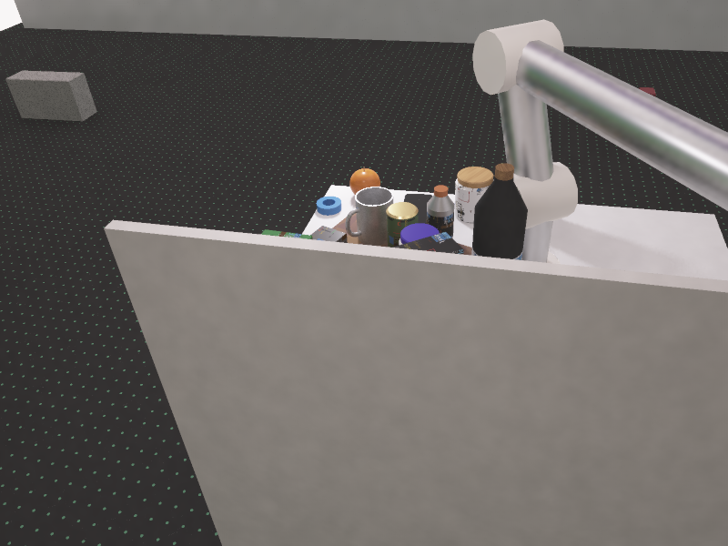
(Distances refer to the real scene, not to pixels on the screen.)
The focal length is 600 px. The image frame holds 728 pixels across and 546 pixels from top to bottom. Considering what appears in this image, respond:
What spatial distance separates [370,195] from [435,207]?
0.165m

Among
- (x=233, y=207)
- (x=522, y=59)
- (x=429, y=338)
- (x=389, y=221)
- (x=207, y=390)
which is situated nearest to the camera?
(x=429, y=338)

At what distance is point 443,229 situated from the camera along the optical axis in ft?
4.317

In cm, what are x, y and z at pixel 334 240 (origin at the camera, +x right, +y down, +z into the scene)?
(-6.2, -6.7, 125.9)

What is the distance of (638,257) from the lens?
127.7 cm

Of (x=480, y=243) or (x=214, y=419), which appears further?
(x=480, y=243)

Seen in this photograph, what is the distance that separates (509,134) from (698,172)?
14.67 inches

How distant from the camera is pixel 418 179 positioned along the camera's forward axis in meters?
2.844

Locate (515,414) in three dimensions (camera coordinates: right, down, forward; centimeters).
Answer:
(19.2, 17.9, 76.3)

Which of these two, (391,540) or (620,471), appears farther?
(391,540)

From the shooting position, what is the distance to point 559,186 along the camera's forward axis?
1.092 meters

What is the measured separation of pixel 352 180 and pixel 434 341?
85.2cm

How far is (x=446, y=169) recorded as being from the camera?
290.8cm

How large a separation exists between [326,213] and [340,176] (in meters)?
1.471

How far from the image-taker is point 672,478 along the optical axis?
0.762 metres

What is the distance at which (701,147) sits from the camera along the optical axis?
772mm

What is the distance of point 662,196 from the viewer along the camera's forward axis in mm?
2607
